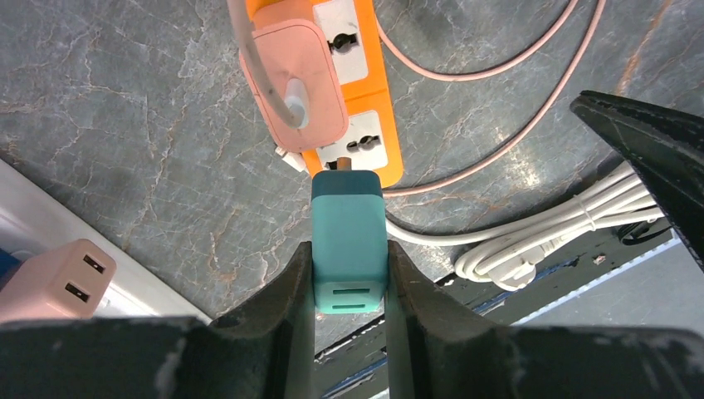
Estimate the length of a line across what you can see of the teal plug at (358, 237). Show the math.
True size ≈ 2.6 cm
Opposite edges: (312, 239), (387, 237)
Size in pixels = √((387 - 312)² + (239 - 237)²) = 75 px
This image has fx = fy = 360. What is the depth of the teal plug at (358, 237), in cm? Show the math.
Distance from the camera = focal length · true size / size in pixels = 360 · 2.6 / 75 = 12.5 cm
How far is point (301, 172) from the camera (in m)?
0.222
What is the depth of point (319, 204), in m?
0.130
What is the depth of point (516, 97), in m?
0.213
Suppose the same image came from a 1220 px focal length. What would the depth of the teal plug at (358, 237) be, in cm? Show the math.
Distance from the camera = focal length · true size / size in pixels = 1220 · 2.6 / 75 = 42.3 cm
